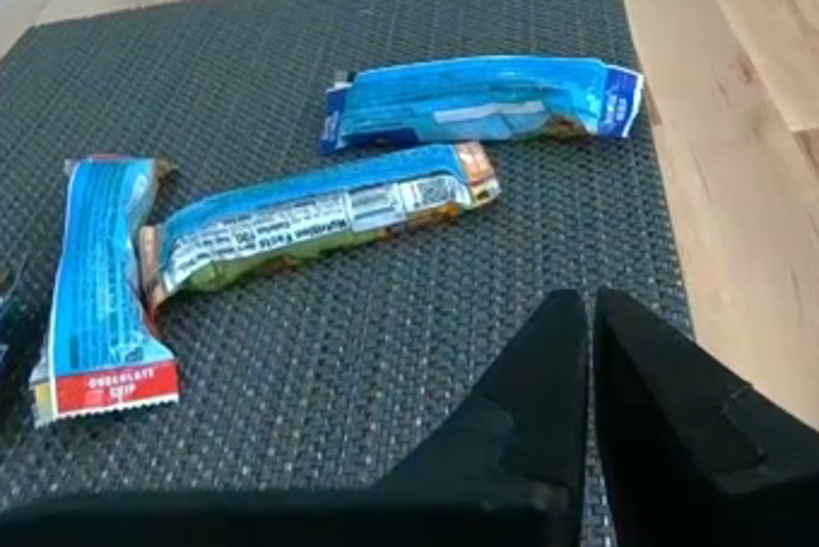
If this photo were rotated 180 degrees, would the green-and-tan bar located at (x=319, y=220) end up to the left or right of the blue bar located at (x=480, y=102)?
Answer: right
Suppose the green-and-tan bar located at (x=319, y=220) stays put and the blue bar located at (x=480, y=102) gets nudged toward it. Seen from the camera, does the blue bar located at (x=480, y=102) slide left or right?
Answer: left
